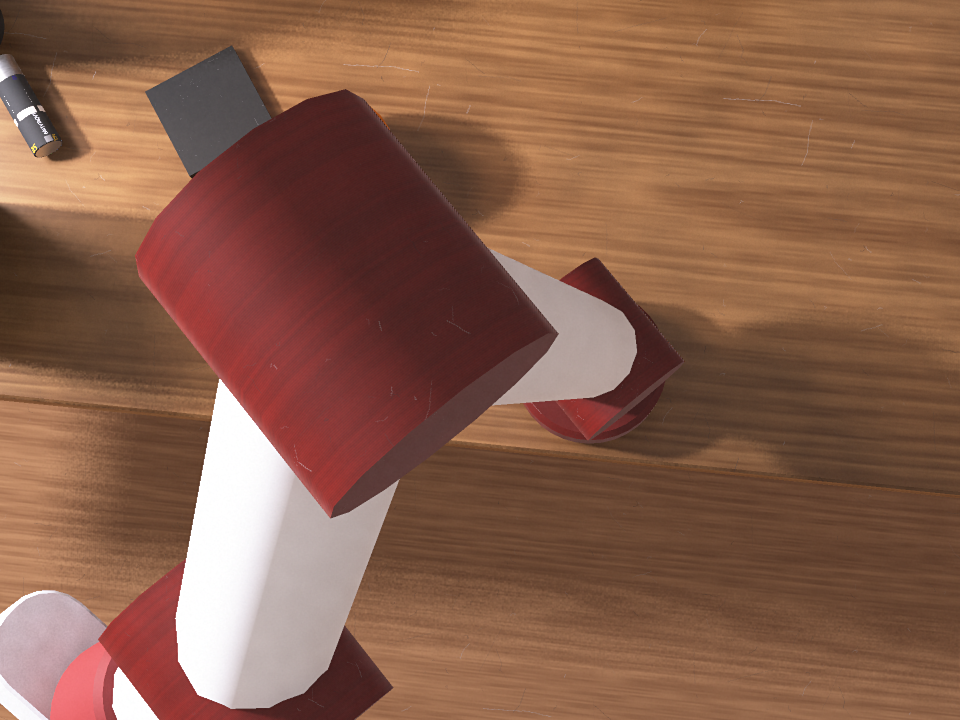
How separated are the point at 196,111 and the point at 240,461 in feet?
2.238

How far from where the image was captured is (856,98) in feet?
3.522

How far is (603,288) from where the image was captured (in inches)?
36.83

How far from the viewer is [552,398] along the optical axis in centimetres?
73.5

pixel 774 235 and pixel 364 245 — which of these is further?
pixel 774 235

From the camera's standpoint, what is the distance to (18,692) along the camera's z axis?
0.685 metres

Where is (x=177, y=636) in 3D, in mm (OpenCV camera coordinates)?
(-105, 96, 560)

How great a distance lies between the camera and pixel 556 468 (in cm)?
186.3

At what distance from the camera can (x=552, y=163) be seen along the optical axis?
1076 mm

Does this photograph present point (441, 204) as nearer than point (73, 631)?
Yes

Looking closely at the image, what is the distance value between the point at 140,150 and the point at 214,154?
5.3cm

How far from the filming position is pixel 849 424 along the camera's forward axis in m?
1.046

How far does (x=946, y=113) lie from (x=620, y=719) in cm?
95.5

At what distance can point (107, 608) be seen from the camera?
73.35 inches

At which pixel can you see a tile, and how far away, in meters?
(208, 108), 1.083 meters

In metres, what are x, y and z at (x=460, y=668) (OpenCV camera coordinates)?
(-0.022, 0.350, 1.838)

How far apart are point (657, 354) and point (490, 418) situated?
16.4 centimetres
